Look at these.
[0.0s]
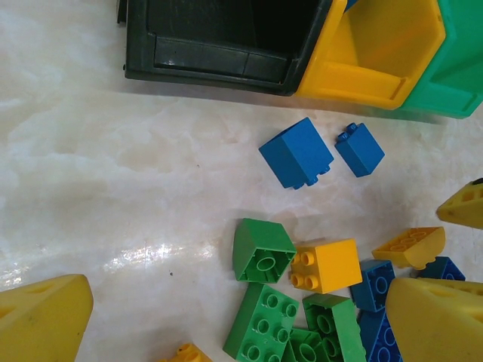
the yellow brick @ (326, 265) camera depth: 0.202 meters.
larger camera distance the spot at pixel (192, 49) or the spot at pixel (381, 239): The spot at pixel (381, 239).
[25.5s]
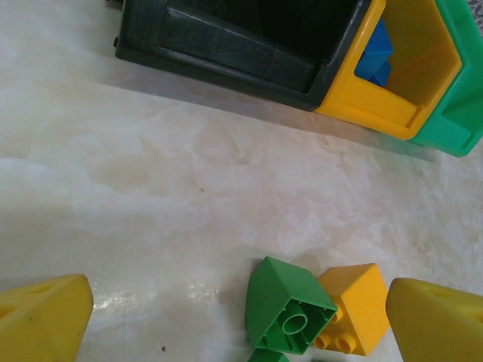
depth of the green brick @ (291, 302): 0.138 meters.
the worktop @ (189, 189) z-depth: 0.151 meters.
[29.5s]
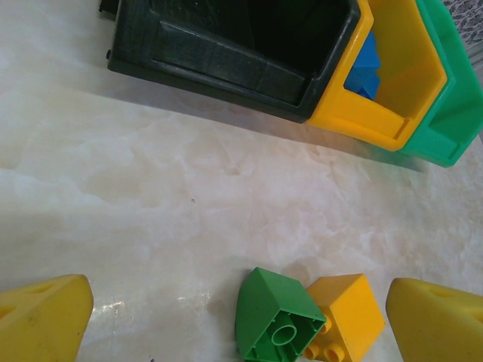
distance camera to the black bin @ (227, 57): 0.144 meters.
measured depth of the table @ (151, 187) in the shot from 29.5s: 0.144 meters.
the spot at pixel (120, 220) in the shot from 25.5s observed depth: 0.128 meters.
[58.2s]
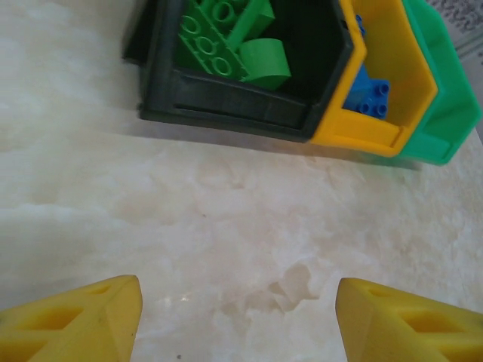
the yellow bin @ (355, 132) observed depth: 0.233 meters.
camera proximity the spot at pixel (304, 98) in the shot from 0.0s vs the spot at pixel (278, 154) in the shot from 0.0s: The spot at pixel (278, 154) in the shot from 0.0s.
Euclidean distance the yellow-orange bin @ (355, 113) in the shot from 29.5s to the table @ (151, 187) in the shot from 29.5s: 0.147 meters.
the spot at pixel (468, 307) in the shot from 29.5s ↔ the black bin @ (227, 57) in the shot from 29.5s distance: 0.131 meters.
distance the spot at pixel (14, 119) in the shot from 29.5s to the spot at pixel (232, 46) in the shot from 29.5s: 0.099 meters.
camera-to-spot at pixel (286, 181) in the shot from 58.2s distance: 0.228 meters.
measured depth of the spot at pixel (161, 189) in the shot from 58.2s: 0.167 meters.
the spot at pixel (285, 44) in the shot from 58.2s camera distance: 0.216 meters.
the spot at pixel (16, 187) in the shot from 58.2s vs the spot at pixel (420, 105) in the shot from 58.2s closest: The spot at pixel (16, 187) in the shot from 58.2s.
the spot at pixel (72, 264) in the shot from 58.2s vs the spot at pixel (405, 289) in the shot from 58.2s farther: The spot at pixel (405, 289) in the shot from 58.2s.
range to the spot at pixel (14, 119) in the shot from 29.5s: 0.119 meters.
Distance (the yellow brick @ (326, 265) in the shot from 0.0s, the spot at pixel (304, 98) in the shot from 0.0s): 0.146 meters.
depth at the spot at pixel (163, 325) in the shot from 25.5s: 0.125 meters.
